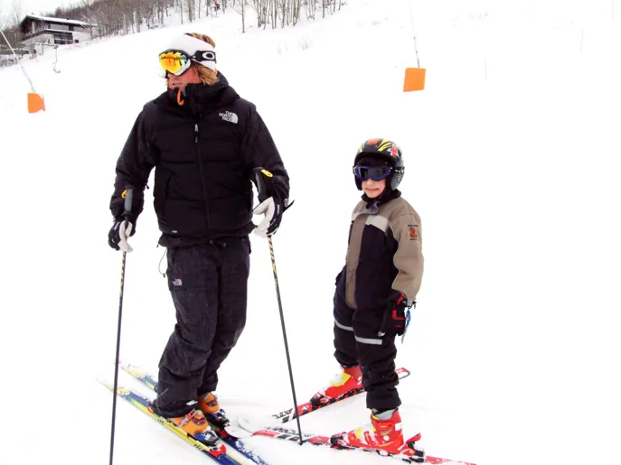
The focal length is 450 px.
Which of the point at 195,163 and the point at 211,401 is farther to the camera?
the point at 211,401

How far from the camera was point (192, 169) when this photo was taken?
2500 millimetres

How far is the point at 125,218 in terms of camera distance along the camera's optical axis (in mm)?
2650

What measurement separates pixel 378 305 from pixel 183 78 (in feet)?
5.48

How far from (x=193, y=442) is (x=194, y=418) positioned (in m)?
0.13

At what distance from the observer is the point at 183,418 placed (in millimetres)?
2731

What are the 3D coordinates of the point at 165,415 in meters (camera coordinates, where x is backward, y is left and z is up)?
(-2.74, 0.88, -1.11)

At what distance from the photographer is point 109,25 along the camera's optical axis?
3333 cm

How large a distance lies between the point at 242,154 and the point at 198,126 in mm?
283

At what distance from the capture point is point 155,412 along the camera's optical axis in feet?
9.43

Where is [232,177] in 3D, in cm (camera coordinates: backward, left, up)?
(-258, 44, 32)

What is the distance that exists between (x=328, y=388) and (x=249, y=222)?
1337mm

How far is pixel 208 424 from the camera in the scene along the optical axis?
276 centimetres

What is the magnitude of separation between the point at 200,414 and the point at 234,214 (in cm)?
125

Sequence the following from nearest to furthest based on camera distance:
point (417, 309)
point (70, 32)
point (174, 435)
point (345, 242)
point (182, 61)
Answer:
point (182, 61), point (174, 435), point (417, 309), point (345, 242), point (70, 32)

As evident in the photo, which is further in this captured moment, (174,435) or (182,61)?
(174,435)

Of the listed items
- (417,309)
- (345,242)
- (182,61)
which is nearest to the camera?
(182,61)

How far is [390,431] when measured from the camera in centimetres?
261

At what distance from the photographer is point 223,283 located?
2672 mm

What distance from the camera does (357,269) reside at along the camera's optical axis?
2.69 m

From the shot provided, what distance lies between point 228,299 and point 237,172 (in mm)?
755

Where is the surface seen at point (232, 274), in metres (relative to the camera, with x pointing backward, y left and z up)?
(-2.68, 0.46, -0.25)

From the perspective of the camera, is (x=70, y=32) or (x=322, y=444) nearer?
(x=322, y=444)
